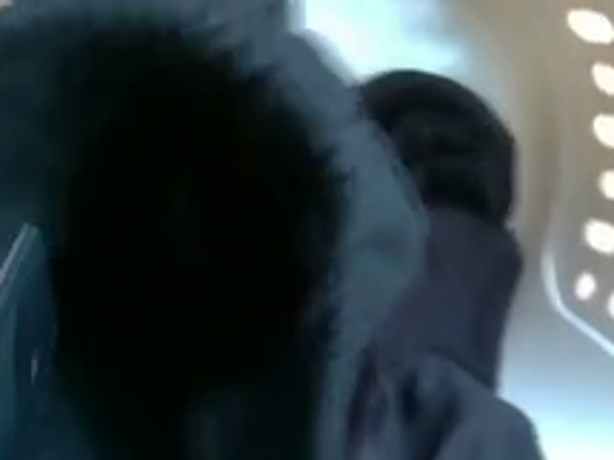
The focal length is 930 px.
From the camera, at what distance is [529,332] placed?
0.523 metres

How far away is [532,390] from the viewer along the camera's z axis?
0.499 m

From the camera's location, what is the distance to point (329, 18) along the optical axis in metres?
0.487

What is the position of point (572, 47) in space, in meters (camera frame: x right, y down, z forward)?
(0.141, -0.096, 0.499)

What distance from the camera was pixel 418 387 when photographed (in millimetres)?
421

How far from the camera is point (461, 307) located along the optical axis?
491 millimetres

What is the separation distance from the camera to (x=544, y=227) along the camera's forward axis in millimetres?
544

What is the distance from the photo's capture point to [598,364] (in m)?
0.491

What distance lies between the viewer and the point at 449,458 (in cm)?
38.2

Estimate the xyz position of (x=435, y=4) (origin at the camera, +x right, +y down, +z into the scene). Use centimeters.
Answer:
(6.9, -11.9, 50.2)

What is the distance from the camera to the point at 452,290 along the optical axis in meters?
0.493

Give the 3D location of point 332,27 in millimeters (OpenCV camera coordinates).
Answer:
(14, -104, 490)
